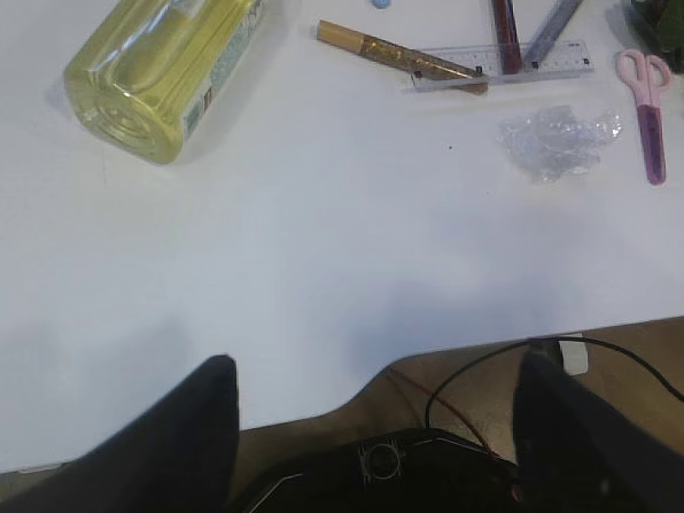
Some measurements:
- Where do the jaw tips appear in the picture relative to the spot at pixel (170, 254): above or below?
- below
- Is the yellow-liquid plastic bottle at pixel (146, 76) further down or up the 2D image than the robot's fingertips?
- up
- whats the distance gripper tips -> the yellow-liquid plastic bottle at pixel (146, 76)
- 9.0 in
